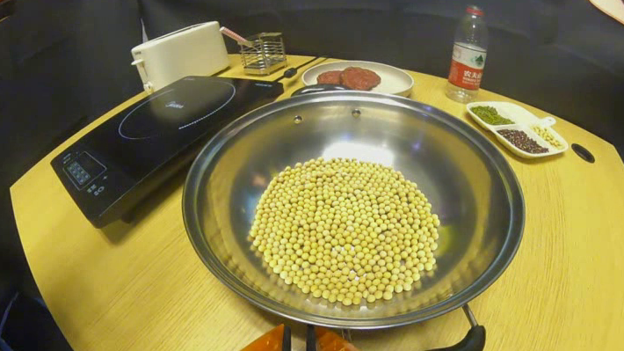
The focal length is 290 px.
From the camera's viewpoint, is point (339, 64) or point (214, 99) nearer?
point (214, 99)

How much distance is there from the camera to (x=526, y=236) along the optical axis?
0.733 ft

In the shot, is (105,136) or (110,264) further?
(105,136)

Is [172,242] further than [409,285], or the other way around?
[172,242]

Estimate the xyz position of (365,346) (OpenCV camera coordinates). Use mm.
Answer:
(40, 132, 160)

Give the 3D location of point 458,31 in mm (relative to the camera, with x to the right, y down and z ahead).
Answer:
(259, -300, 390)

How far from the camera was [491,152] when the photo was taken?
0.694 feet

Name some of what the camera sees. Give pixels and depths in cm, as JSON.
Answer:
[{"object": "bean-filled pot", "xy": [352, 207], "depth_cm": 24.7}]

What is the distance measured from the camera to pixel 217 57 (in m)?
0.612

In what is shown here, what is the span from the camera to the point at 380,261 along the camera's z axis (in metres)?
0.203

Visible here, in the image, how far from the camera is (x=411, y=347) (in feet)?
0.510

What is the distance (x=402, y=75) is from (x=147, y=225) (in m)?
0.524

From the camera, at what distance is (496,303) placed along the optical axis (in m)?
0.171

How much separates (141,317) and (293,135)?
0.246m

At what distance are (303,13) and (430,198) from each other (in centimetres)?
65.0

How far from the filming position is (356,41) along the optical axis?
62.6cm

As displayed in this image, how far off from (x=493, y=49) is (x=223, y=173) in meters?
0.601

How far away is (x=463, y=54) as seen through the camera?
40.1cm
